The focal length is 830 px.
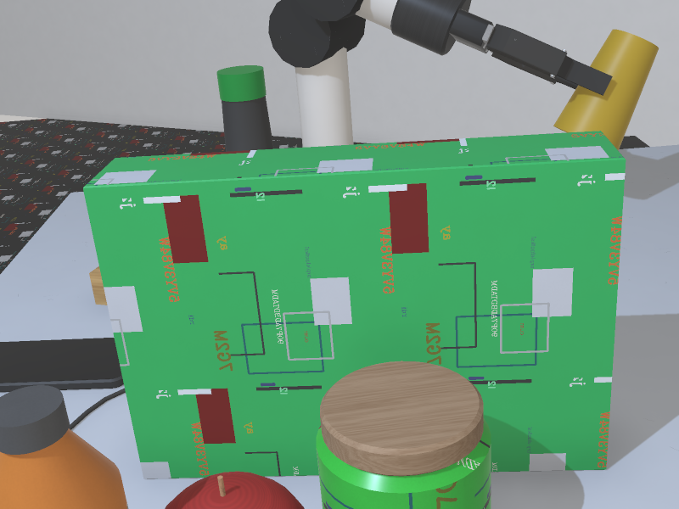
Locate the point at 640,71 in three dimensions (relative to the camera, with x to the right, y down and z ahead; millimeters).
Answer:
(291, -177, 799)

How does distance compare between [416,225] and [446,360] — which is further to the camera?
[446,360]

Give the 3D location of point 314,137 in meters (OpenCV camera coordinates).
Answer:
(-0.030, -0.139, 0.975)

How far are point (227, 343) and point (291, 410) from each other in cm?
5.7

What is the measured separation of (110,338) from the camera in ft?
2.236

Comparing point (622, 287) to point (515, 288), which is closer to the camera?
point (515, 288)

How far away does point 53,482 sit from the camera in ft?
1.080

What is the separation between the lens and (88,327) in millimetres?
723

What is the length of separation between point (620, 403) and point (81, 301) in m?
0.485

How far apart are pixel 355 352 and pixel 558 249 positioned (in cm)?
12.7

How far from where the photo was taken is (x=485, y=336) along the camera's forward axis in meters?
0.465

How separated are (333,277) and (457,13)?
17.86 inches

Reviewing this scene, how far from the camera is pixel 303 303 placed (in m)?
0.464

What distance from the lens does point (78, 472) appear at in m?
0.337

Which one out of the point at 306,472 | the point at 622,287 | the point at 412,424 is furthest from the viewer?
the point at 622,287

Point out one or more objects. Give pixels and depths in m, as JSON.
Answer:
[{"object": "jar", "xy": [404, 440], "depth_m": 0.370}, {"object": "box", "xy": [360, 286], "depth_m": 0.457}, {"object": "cup", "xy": [620, 92], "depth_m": 0.799}]

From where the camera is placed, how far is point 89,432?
1.884ft

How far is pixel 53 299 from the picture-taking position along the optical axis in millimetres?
780
